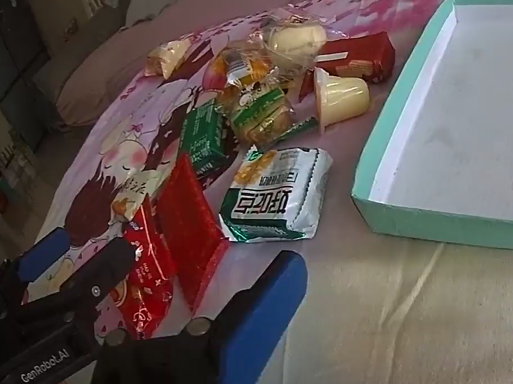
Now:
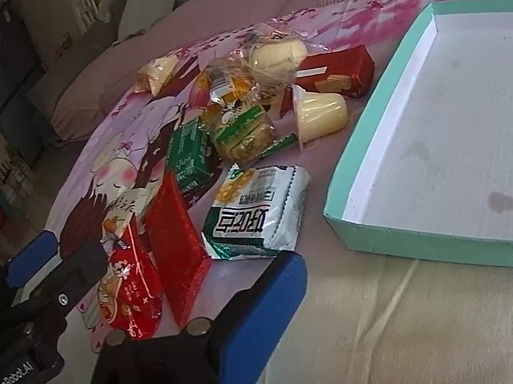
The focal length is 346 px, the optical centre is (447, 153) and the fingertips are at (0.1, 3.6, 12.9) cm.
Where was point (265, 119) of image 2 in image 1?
[285, 102]
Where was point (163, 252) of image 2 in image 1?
[176, 234]
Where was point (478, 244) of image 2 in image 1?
[507, 227]
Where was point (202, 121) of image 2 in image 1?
[218, 103]
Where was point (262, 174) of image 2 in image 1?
[284, 156]
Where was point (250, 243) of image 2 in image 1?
[271, 225]
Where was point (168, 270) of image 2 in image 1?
[181, 252]
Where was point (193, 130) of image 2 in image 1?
[209, 112]
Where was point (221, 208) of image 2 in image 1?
[240, 189]
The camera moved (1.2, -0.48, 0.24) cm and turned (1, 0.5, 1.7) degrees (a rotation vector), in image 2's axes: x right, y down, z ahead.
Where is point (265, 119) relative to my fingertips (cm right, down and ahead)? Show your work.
Match in image 1: (285, 102)
Lens distortion: too large to triangulate
Depth by eye ≈ 23.0 cm
Right of the camera ≈ -13.4 cm
Down from the camera ≈ -2.5 cm
Offset = (right, down, depth) − fingertips = (-13.4, -2.5, 23.0) − (0.1, 3.6, 12.9) = (-13.5, -6.1, 10.1) cm
Is that point where the fingertips would close? no
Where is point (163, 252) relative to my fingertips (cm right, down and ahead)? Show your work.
Match in image 1: (176, 234)
Lens distortion: too large to triangulate
Depth by eye ≈ 16.7 cm
Right of the camera ≈ -19.1 cm
Down from the camera ≈ 6.7 cm
Offset = (right, down, depth) − fingertips = (-19.1, 6.7, 16.7) − (0.1, 3.6, 12.9) = (-19.2, 3.1, 3.8) cm
Is that point where the fingertips would close? no
